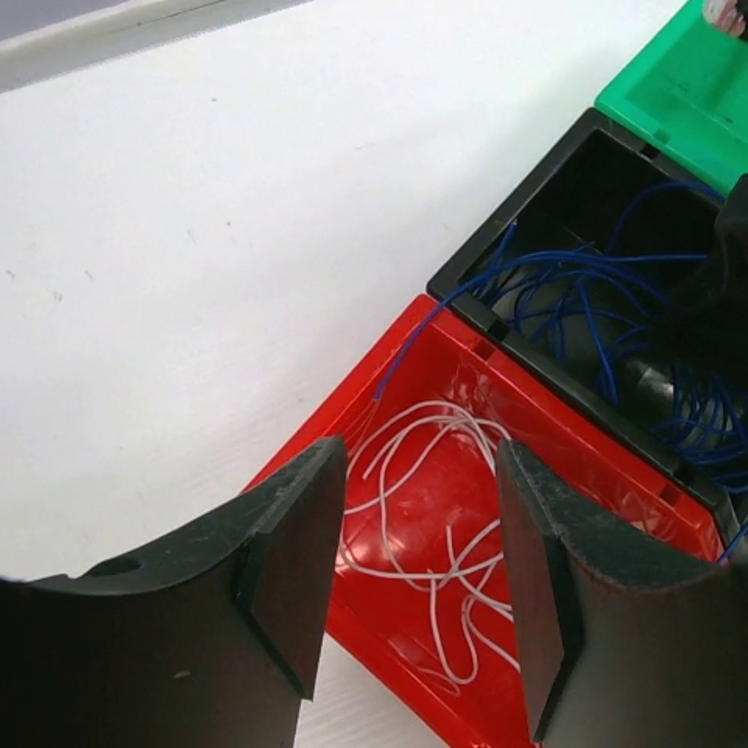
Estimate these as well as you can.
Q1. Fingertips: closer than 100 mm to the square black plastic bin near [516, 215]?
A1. no

